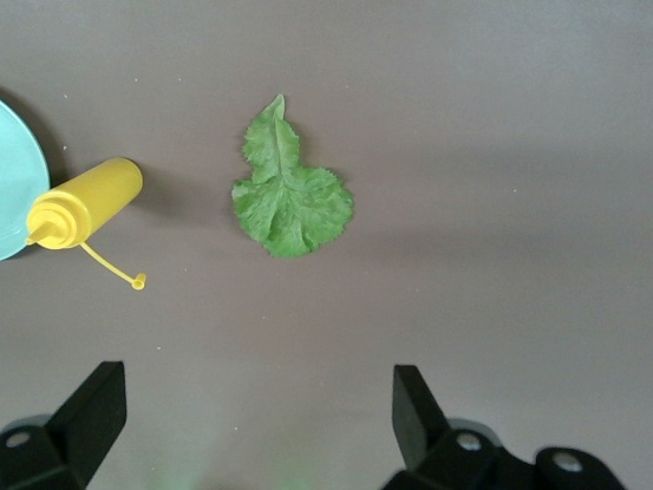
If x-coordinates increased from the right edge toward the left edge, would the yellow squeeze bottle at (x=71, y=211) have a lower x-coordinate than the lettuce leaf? no
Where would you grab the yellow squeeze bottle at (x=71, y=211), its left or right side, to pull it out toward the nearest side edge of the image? left
